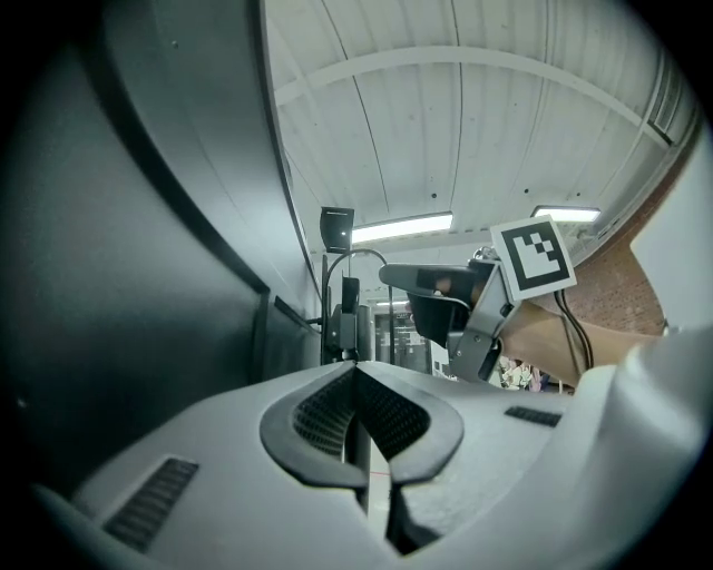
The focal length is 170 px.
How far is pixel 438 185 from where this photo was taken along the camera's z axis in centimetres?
142.9

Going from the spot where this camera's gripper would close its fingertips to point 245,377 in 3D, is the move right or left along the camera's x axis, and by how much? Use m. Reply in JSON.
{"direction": "left", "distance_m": 0.085}

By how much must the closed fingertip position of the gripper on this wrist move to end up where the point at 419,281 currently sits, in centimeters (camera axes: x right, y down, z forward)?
(5.9, -5.7, 5.5)

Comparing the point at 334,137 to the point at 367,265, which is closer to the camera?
the point at 334,137

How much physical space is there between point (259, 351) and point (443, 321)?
7.29 inches

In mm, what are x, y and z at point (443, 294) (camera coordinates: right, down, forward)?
(89, 10, 155)

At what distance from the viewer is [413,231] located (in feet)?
4.902

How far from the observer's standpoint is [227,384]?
79 mm

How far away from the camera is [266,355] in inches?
5.42

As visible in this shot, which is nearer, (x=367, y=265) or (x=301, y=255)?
(x=301, y=255)

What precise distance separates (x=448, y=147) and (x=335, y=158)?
95.7 centimetres

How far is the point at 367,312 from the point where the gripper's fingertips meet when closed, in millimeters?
275

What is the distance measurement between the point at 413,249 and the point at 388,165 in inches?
45.79

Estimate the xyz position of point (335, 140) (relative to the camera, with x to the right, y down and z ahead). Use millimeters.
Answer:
(-141, -1140, 1095)

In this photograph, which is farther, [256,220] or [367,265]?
[367,265]

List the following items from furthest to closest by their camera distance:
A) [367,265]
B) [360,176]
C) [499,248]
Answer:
[367,265] → [360,176] → [499,248]

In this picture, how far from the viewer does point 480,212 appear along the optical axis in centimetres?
167.4

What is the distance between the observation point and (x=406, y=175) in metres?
1.364

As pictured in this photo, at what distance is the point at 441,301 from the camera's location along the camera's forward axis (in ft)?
0.551

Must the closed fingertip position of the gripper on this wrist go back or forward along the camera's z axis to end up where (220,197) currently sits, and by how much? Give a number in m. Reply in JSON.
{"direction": "back", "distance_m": 0.037}

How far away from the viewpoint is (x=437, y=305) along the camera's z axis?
17.5 cm

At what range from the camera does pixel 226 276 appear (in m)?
0.088

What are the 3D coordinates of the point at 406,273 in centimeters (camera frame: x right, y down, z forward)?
(5.5, -1.2, 17.4)

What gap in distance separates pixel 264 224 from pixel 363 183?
5.324 feet

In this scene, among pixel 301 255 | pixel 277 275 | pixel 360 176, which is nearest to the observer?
pixel 277 275

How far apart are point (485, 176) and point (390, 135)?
103.0cm

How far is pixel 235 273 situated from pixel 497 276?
0.637ft
